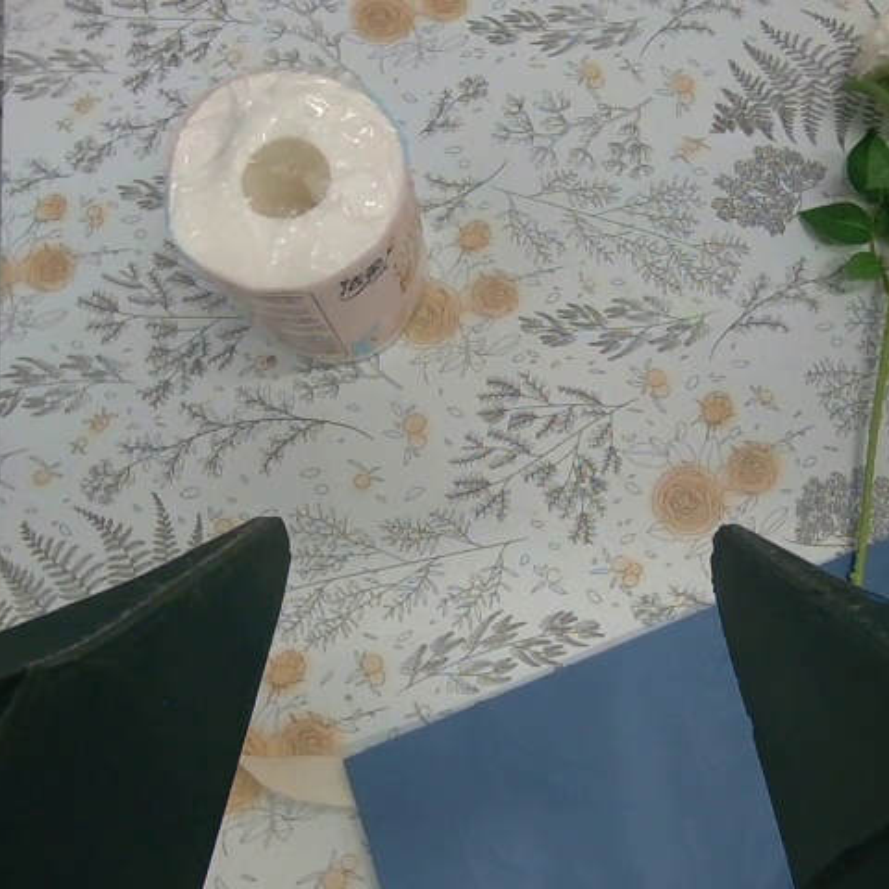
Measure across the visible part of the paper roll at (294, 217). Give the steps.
True size: about 13.6 cm
Opposite edges: (273, 72), (314, 356)
Size in the image = sqrt((314 - 273)^2 + (356 - 72)^2) = 287 px
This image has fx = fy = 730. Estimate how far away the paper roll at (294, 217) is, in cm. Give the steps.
Depth = focal length * true size / size in the image = 730 * 13.6 / 287 = 34.6 cm
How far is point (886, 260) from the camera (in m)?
0.427
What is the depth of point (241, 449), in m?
0.402
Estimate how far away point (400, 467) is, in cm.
40.1
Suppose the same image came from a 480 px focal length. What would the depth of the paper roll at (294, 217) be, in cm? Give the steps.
Depth = focal length * true size / size in the image = 480 * 13.6 / 287 = 22.7 cm
